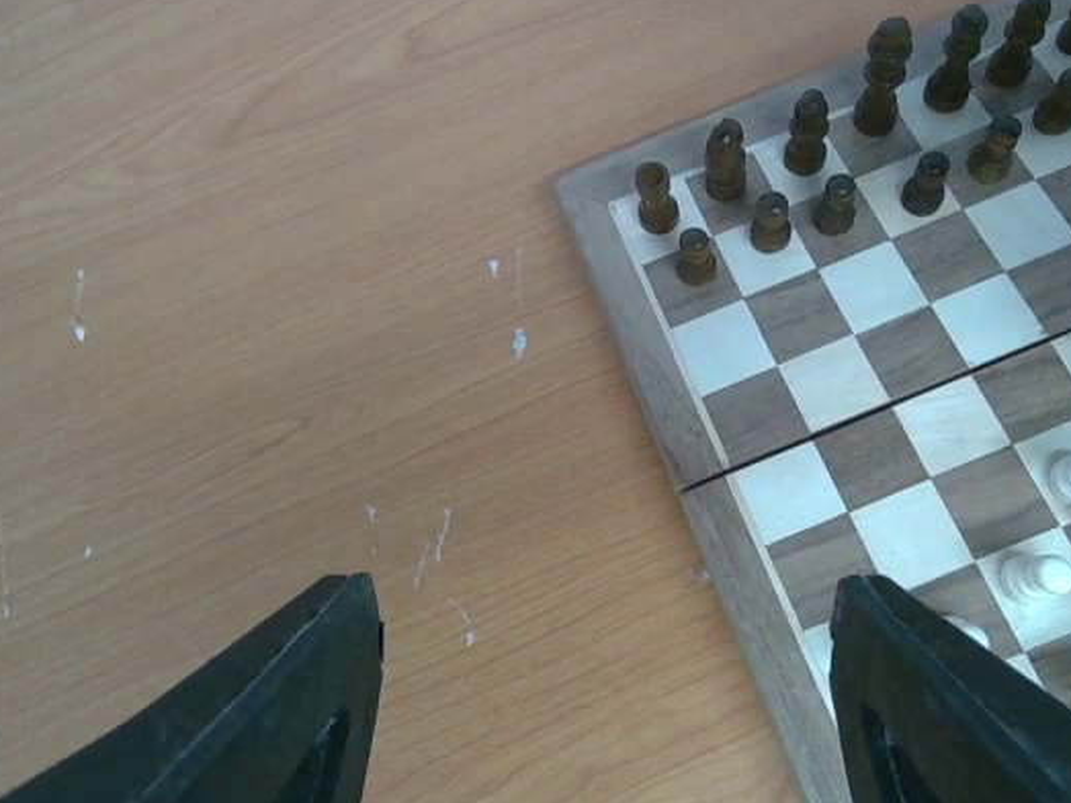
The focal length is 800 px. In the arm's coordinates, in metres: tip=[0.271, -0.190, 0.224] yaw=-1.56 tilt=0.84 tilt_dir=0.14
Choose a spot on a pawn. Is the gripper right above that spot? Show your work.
Pawn: pixel (1055, 115)
Going straight down, the gripper lands at: (687, 655)
Offset right in the image ~ 0.150 m
Offset up in the image ~ 0.191 m
Image right, in the arm's axes = (cos(yaw), sin(yaw)) = (cos(-1.56), sin(-1.56)) = (0.011, -1.000)
Image up, in the arm's axes = (-sin(yaw), cos(yaw)) = (1.000, 0.011)
Move = offset right * image right + offset up * image up = 0.150 * (0.011, -1.000) + 0.191 * (1.000, 0.011) = (0.193, -0.148) m
Goal = tip + move = (0.271, -0.190) + (0.193, -0.148) = (0.464, -0.338) m
Length of the move = sqrt(0.193**2 + (-0.148)**2) = 0.243 m
Lined up (within 0.02 m)? 0.243 >= 0.02, so no
